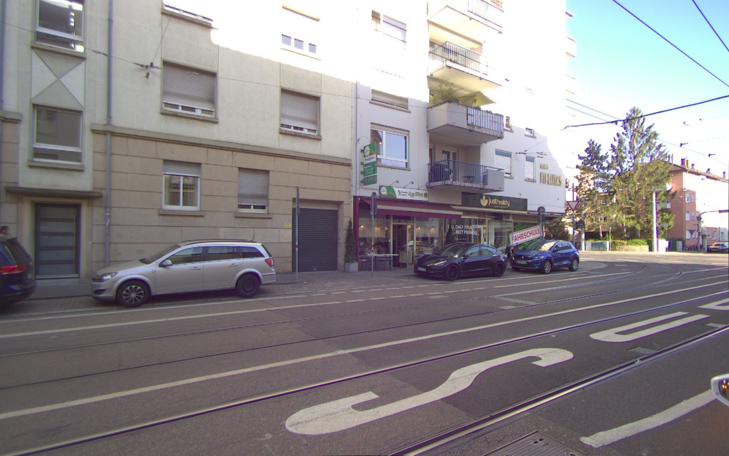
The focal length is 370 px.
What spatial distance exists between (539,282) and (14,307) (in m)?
14.1

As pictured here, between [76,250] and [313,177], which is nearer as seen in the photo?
[76,250]

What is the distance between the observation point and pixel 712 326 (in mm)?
6389

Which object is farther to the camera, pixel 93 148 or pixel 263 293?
pixel 93 148

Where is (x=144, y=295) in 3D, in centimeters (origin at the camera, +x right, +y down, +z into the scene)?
(-560, 156, 940)

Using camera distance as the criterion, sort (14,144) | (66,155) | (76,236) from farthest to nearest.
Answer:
(66,155) → (76,236) → (14,144)

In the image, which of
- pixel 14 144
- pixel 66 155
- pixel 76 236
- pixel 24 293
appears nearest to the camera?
pixel 24 293

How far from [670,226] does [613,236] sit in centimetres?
1213

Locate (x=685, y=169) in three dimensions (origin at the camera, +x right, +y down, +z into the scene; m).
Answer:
(50.60, -9.30, 59.38)

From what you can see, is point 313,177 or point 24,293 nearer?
point 24,293

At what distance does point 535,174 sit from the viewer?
24500mm

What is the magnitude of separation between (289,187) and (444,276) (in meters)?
7.08

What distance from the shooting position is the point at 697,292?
10.2m

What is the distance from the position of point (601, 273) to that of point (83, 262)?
18817mm

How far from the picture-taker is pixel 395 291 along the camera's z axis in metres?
10.6

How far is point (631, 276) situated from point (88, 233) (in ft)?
61.7

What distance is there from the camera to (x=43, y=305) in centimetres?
847

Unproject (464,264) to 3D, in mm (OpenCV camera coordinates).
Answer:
(3894, 1300, 15007)

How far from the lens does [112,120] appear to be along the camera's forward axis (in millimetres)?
11838

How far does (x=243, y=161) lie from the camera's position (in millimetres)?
14043

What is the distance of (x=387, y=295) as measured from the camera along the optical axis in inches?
372

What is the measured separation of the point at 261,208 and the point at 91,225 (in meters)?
5.43

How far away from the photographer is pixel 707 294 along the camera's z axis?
9801mm
